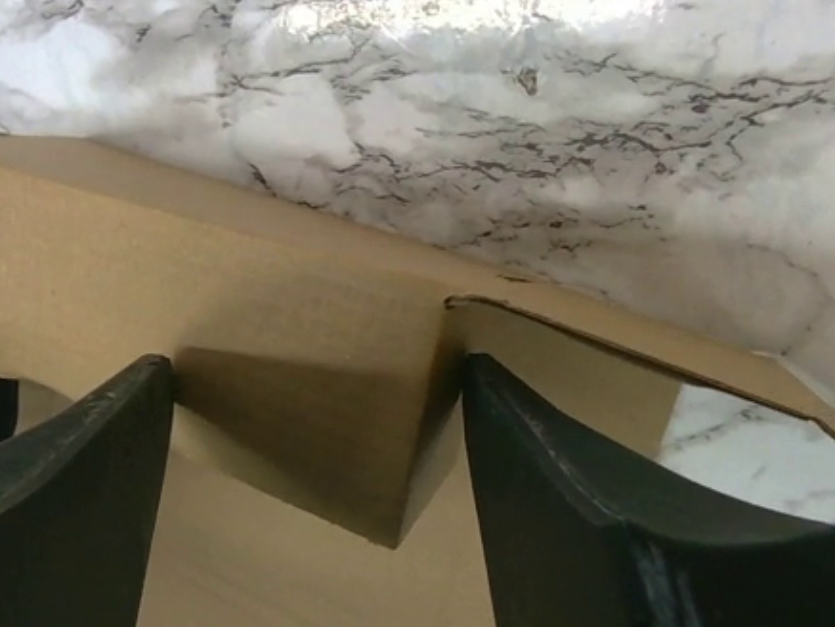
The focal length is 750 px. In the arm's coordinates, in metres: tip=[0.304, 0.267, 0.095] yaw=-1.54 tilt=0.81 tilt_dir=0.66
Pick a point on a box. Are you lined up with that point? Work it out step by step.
Box: pixel (42, 260)
Spot straight below the gripper: (316, 374)
Gap right in the image ≈ -0.061 m
Gap up in the image ≈ 0.019 m
Image right, in the arm's axes = (cos(yaw), sin(yaw)) = (cos(-1.54), sin(-1.54)) = (0.031, -1.000)
Image up, in the arm's axes = (-sin(yaw), cos(yaw)) = (1.000, 0.031)
Move = gap right × image right + gap up × image up = -0.061 × (0.031, -1.000) + 0.019 × (1.000, 0.031) = (0.017, 0.062) m
Goal = tip + move = (0.304, 0.267) + (0.017, 0.062) = (0.321, 0.329) m
Length of the move = √(0.017² + 0.062²) = 0.064 m
Lined up (within 0.02 m)? 0.064 ≥ 0.02, so no
